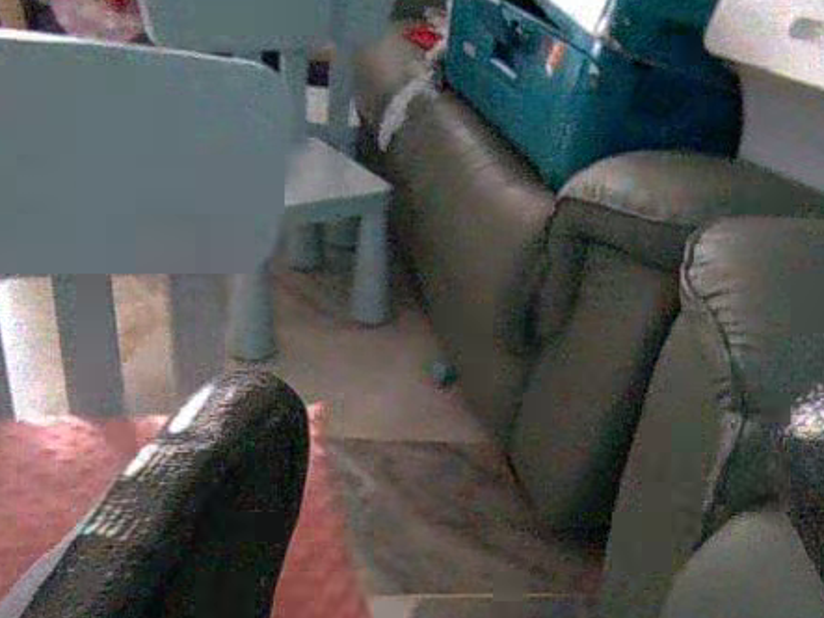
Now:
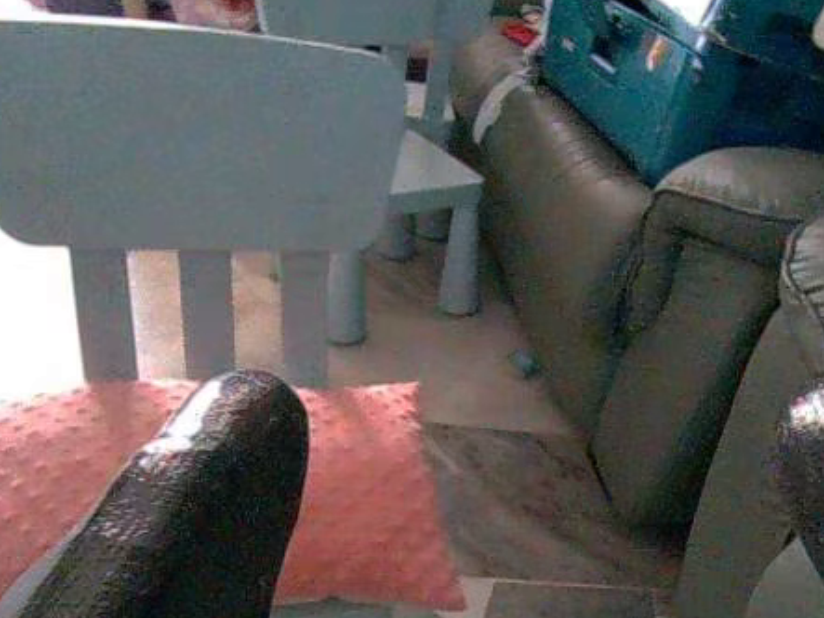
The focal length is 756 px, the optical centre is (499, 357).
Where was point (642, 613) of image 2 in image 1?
out of view
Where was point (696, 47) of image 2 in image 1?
[592, 52]
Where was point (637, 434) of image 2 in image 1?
[552, 441]
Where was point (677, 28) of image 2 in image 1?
[574, 34]
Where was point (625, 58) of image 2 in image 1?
[525, 63]
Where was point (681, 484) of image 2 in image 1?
[598, 489]
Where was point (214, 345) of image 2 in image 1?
[99, 376]
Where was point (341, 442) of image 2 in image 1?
hidden
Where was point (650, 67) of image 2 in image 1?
[549, 72]
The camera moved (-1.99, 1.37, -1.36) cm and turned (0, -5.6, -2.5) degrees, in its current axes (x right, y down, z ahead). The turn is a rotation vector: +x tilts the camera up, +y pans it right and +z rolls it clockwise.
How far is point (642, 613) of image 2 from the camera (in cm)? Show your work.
Match in image 1: out of view, so can't triangulate
Estimated depth ≈ 101.9 cm
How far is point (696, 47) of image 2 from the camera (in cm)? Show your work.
Match in image 1: (592, 52)
Lens distortion: small
Without the rotation = (592, 52) rotated by (0, 5.6, 2.5) degrees = (682, 53)
Disparity in x = 682 - 696 = -14 px
Pixels from centre = 682 - 499 = 183 px
Depth = (focal length * move right - pixels from centre * move ahead) / disparity = (756 * (-1.99) - 183 * (-1.36)) / (-14) = (-1504.44 - (-248.88)) / (-14) = -1255.56 / (-14) = 89.7 cm
